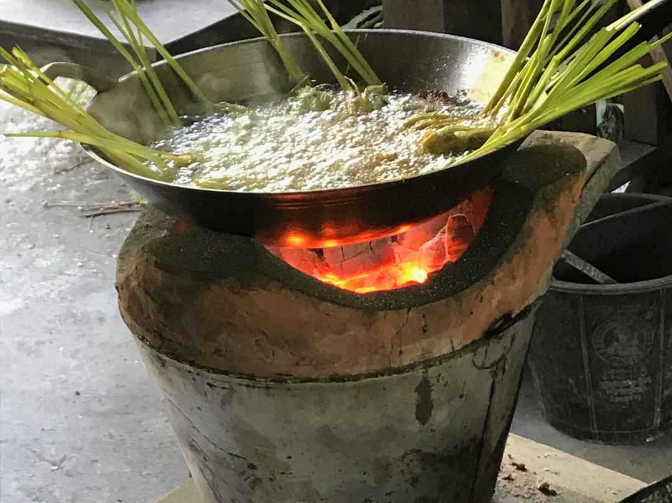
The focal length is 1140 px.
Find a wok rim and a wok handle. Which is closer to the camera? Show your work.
Wok rim: pixel (308, 193), depth ≈ 104.0 cm
Wok handle: pixel (80, 75), depth ≈ 121.9 cm
Compare the depths: 104.0 < 121.9
Closer to the camera: wok rim
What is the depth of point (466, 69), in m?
1.283
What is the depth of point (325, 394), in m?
1.177
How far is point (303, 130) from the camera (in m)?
1.269
